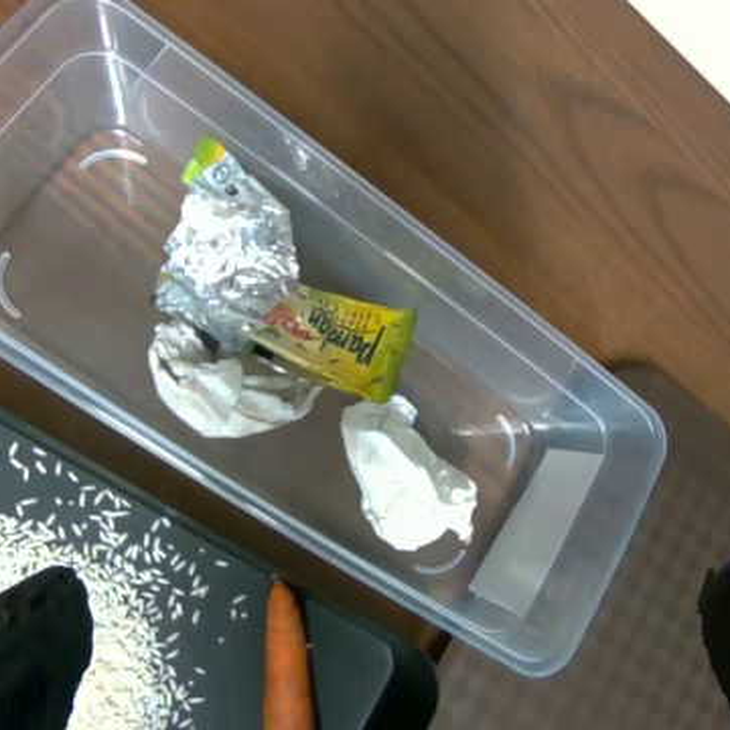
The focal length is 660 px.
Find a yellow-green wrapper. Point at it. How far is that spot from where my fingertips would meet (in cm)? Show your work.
Where the fingertips would meet: pixel (385, 599), depth: about 9.5 cm
Yellow-green wrapper: pixel (339, 335), depth: about 32.2 cm
Forward = object depth - fingertip depth = 32.2 - 9.5 = 22.7 cm
Right of the fingertips: about -2.4 cm
Down from the fingertips: about -4.9 cm
Straight-line distance = sqrt(forward^2 + right^2 + down^2) = sqrt(22.7^2 + (-2.4)^2 + (-4.9)^2) = 23.3 cm
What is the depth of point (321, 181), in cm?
27.9
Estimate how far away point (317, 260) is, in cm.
33.6
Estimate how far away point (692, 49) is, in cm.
45.9
